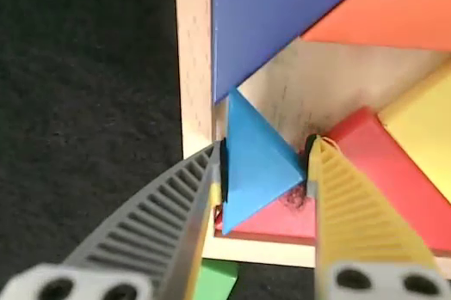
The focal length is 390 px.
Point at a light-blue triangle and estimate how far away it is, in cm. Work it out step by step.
Location: (252, 180)
Edges: (225, 161), (301, 160)
Apparent size = √((301 − 225)² + (161 − 160)²) = 76 px
True size ≈ 2.4 cm
Depth = focal length × true size ÷ apparent size = 390 × 2.4 ÷ 76 = 12.3 cm
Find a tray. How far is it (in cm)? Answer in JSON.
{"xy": [192, 21], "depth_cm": 11.2}
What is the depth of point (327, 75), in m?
0.121
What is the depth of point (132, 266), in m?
0.078
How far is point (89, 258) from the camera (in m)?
0.080
